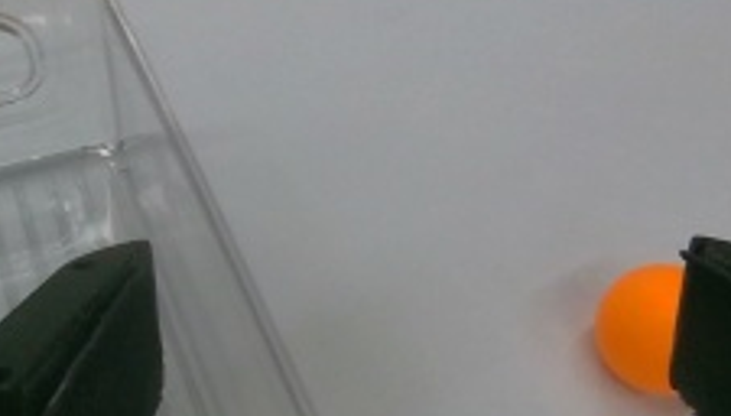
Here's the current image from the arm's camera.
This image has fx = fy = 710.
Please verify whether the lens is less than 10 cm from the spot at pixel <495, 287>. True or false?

False.

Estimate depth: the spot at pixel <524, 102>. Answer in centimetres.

Somewhere near 30.8 cm.

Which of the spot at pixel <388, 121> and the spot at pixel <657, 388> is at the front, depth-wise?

The spot at pixel <657, 388> is in front.

